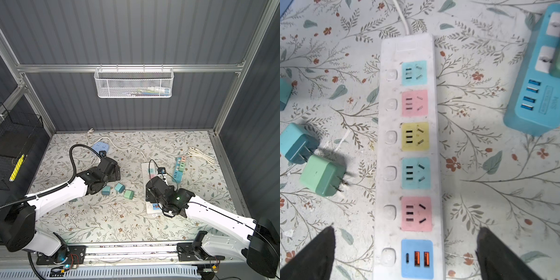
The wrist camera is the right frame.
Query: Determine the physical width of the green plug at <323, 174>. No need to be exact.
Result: About 5 centimetres
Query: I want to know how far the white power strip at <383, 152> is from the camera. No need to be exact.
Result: About 21 centimetres
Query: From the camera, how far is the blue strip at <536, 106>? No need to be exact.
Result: About 19 centimetres
